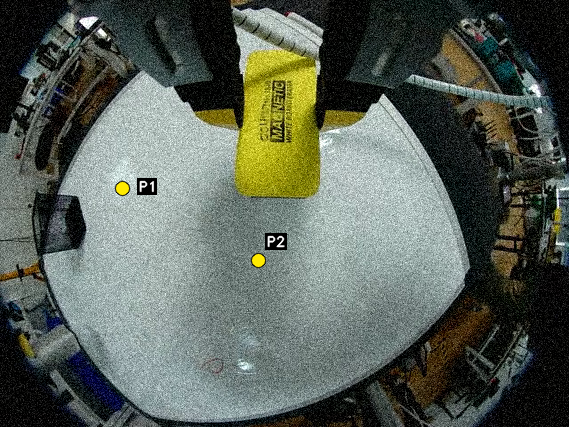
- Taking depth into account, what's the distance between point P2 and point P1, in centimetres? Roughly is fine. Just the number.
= 20
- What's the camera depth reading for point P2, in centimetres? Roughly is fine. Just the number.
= 17
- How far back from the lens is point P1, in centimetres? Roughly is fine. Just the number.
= 18
